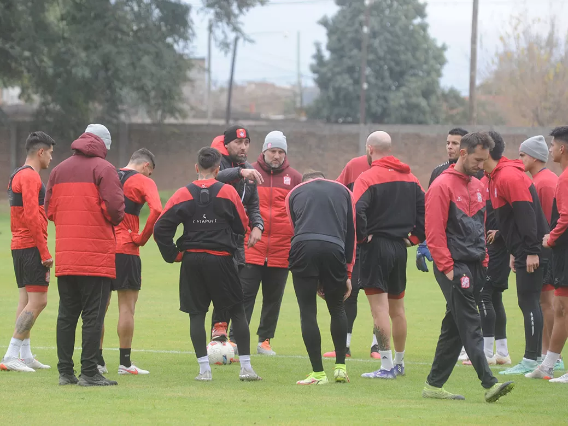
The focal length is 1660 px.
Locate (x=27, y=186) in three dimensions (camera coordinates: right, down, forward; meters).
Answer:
(-2.43, -0.25, 15.71)

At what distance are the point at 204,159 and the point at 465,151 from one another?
289 cm

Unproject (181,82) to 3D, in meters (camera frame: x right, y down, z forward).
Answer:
(-4.91, -6.22, 79.28)

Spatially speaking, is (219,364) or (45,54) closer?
(219,364)

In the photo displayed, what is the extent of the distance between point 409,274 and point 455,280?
24.1m

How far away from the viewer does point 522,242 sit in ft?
55.1

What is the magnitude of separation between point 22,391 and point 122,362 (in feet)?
7.33

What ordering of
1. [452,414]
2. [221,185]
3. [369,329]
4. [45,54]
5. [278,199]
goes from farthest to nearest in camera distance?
[45,54], [369,329], [278,199], [221,185], [452,414]

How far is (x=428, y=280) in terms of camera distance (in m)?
35.0

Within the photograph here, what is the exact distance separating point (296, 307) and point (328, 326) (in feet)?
13.5

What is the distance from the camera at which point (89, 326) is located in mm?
14603

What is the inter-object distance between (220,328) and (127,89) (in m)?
55.4

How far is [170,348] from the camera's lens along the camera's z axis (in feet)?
63.4

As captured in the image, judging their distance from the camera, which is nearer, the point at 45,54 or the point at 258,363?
the point at 258,363

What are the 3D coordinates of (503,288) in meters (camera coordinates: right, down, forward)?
(2.35, 0.81, 17.75)

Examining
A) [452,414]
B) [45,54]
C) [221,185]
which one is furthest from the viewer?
[45,54]

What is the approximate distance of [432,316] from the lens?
25.4 m

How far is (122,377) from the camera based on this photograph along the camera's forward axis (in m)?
15.8

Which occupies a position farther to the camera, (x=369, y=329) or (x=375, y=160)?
(x=369, y=329)

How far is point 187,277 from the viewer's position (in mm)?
15404

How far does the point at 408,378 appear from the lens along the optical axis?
16.2 m

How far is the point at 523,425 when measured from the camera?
1171 cm

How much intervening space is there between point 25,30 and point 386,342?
58295 millimetres
